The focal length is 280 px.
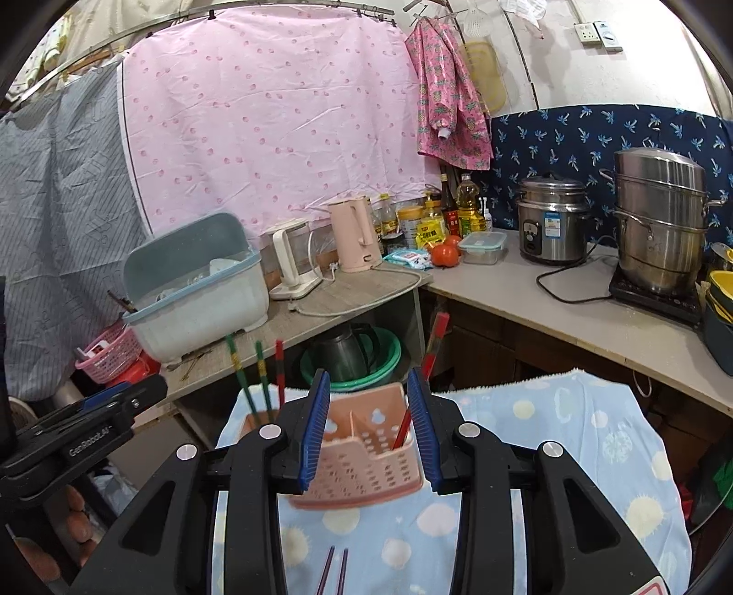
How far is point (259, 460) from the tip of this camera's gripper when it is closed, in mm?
73

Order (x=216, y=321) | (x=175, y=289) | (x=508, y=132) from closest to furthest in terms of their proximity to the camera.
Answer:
1. (x=216, y=321)
2. (x=175, y=289)
3. (x=508, y=132)

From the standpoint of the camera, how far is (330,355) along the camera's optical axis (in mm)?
874

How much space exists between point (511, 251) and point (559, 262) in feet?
0.74

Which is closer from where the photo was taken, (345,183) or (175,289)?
(175,289)

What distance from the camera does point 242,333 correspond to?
698 mm

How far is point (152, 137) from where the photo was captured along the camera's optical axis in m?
0.57

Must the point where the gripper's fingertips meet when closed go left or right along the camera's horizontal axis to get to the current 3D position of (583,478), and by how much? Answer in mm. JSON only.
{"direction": "right", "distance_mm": 56}

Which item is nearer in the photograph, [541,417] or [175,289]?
[541,417]

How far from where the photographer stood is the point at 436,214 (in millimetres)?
976

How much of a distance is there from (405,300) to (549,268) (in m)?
0.47

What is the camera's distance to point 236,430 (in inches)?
17.49

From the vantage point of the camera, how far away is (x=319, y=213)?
968mm

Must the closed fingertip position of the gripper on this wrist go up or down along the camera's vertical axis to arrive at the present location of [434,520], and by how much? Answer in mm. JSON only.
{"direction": "down", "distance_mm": 215}

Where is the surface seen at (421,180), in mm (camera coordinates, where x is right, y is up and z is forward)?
(233, 562, 1148)

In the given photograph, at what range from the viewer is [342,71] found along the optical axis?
2.696 feet

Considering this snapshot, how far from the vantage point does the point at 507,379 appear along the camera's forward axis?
82.4 cm

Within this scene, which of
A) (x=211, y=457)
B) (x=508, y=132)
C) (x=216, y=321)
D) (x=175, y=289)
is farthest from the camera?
(x=508, y=132)

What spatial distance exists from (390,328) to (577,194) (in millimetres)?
777

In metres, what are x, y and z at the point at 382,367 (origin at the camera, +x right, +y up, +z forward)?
(0.041, -0.179, 0.837)

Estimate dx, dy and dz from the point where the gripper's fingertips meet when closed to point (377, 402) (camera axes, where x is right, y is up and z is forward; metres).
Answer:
(0.009, -0.069, 0.175)

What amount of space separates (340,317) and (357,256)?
1.026 ft

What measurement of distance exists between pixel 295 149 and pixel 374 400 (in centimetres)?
87.6

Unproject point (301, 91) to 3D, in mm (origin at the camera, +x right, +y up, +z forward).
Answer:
(-239, 768, 771)

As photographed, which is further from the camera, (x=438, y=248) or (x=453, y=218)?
(x=453, y=218)

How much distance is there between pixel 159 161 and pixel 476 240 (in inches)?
42.18

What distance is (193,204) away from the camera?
0.73 metres
